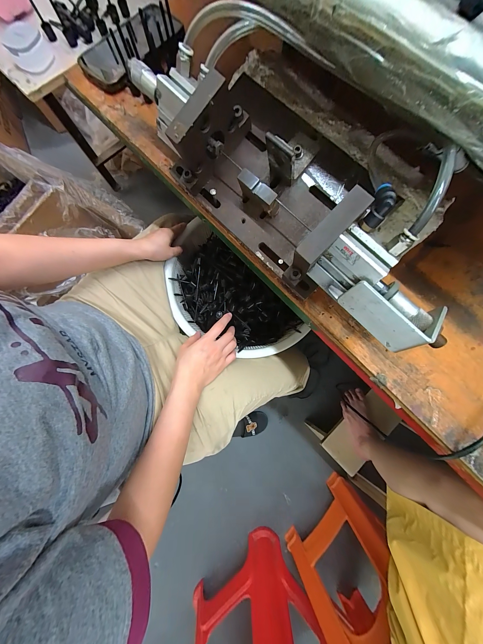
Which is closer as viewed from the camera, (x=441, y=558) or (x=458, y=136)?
(x=458, y=136)

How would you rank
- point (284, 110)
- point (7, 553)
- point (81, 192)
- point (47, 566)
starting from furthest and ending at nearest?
point (81, 192) → point (284, 110) → point (47, 566) → point (7, 553)

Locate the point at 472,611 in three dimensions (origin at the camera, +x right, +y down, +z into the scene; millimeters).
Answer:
(327, 410, 297)

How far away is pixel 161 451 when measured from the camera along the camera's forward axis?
0.289m

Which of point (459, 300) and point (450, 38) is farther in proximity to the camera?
point (459, 300)

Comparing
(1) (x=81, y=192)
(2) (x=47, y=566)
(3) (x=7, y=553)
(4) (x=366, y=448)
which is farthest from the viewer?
(4) (x=366, y=448)

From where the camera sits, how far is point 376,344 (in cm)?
26.2

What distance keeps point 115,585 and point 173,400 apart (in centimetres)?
17.9

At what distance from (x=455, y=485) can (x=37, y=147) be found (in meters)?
2.253

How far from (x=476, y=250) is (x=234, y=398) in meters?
0.415

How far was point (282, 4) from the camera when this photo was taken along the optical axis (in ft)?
0.570

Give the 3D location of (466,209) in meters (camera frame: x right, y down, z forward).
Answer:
(0.299, -0.150, 0.279)

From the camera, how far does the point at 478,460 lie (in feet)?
0.788

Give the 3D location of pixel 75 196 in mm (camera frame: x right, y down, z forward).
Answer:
(-484, -366, 612)

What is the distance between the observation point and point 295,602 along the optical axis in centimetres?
68.5

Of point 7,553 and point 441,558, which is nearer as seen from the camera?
point 7,553

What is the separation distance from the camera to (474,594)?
0.300 meters

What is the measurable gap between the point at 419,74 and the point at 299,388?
1.692 feet

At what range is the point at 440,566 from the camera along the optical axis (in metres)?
0.331

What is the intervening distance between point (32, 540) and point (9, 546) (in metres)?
0.012

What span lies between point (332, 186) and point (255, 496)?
1.140 meters

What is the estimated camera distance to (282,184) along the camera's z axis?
9.82 inches

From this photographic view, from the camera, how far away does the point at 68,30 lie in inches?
13.40
